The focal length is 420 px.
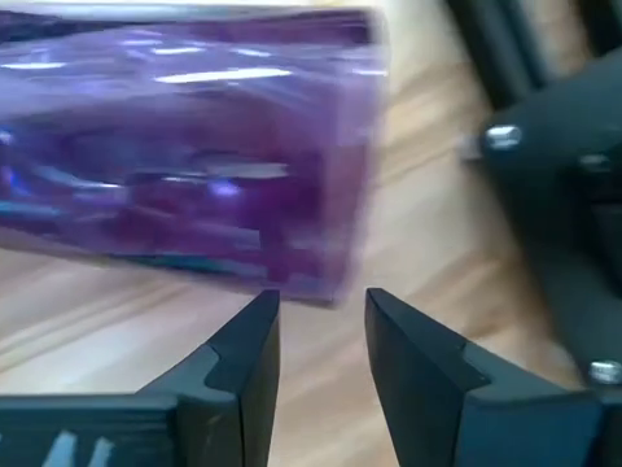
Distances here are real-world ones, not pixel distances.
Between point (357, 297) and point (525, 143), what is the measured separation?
0.299 ft

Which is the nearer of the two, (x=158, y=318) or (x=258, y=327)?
(x=258, y=327)

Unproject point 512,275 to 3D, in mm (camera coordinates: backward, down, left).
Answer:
(-197, 19, -93)

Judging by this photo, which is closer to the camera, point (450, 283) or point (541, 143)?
point (541, 143)

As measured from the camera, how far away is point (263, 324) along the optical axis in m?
0.08

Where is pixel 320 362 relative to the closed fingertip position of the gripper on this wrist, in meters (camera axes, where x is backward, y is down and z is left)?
(-0.076, 0.038, 0.001)

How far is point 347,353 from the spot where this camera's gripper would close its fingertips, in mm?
86

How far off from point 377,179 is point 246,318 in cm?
11.6

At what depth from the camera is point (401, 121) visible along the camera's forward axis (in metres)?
0.18

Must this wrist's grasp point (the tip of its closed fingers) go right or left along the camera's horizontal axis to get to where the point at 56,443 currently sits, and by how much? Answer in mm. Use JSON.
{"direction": "left", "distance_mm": 26}

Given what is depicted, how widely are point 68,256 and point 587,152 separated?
207 millimetres

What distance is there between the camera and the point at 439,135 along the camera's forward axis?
0.613 feet

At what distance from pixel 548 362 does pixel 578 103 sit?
118 mm

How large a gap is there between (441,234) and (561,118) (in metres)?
0.06

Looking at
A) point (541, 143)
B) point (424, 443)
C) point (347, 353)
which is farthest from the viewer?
point (347, 353)

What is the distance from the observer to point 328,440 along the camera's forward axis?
18.9cm

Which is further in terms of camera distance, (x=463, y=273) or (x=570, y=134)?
(x=463, y=273)

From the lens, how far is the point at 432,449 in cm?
7.0

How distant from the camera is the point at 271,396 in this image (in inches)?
3.32

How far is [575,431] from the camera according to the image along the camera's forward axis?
0.04 metres

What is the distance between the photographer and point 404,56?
182mm

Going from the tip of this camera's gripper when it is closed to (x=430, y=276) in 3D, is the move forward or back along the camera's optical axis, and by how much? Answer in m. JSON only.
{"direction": "forward", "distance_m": 0.081}

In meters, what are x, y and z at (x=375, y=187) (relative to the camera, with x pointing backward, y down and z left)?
(-0.184, -0.020, -0.028)

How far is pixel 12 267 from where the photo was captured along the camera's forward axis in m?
0.16

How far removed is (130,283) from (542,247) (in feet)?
0.55

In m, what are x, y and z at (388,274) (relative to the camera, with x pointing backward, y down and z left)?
(-0.188, 0.018, -0.034)

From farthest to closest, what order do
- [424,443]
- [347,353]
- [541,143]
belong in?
1. [347,353]
2. [541,143]
3. [424,443]
